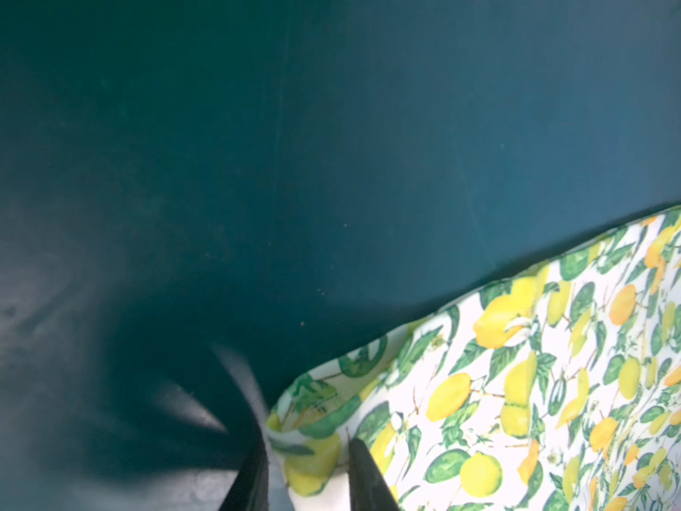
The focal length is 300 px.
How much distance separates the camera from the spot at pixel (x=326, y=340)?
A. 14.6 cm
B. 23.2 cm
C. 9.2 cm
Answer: C. 9.2 cm
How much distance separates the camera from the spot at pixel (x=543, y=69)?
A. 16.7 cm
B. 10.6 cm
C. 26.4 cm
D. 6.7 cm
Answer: B. 10.6 cm
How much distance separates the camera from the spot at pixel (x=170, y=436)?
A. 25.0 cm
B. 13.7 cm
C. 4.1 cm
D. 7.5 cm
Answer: D. 7.5 cm
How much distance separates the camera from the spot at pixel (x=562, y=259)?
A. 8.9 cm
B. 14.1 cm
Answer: B. 14.1 cm
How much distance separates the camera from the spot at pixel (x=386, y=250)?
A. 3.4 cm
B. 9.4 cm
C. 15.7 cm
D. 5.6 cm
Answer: B. 9.4 cm
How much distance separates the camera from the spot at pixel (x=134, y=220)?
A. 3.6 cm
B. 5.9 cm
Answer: B. 5.9 cm
